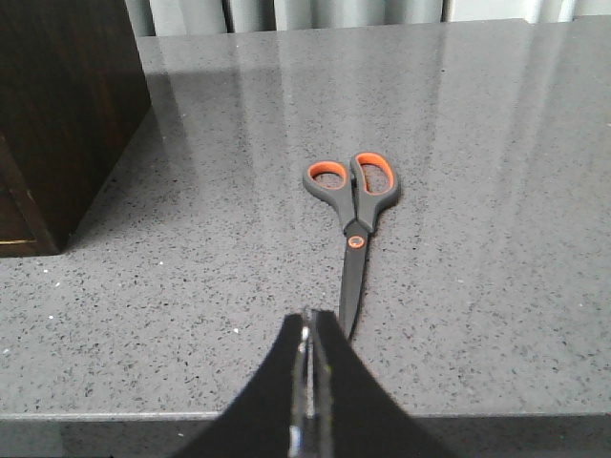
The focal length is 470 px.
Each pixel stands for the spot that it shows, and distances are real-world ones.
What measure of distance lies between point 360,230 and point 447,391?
12.6 centimetres

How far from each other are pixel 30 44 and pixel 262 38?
0.439m

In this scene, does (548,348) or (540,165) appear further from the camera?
(540,165)

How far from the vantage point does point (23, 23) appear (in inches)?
11.76

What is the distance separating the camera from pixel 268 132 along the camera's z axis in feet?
1.536

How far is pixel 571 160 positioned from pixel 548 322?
0.624 ft

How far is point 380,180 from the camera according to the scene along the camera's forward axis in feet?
1.287

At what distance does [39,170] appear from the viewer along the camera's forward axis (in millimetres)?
314

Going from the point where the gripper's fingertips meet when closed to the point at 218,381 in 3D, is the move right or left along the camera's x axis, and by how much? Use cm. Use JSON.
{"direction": "left", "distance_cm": 4.9}

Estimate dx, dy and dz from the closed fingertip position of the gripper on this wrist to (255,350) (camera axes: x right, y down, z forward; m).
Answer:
(-0.031, 0.043, 0.148)

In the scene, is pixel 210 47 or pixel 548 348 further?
pixel 210 47

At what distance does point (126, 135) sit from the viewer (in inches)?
17.74

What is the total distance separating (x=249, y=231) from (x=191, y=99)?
255 mm

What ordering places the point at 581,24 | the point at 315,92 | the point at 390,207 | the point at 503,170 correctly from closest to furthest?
the point at 390,207 → the point at 503,170 → the point at 315,92 → the point at 581,24

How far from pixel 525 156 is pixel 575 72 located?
8.47 inches

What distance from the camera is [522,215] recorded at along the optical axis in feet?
1.142

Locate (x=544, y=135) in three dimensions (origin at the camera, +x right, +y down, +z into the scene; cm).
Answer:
(21.8, -7.7, 43.7)

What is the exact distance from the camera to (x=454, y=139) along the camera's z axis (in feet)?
1.444

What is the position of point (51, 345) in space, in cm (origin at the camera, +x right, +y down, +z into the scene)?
(-15.0, 7.4, 27.5)

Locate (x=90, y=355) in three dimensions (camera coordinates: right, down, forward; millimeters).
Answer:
(-125, 77, 268)

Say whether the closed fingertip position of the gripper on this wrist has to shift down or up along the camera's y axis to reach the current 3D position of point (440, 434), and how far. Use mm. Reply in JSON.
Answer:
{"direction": "down", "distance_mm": 77}

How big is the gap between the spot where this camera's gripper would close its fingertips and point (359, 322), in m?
0.165

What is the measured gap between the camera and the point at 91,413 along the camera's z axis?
0.240 meters

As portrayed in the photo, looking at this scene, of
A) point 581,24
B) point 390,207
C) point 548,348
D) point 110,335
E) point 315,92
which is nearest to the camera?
point 548,348

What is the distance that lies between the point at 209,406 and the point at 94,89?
0.914ft

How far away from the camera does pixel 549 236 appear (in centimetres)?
32.9

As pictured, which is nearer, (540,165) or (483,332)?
(483,332)
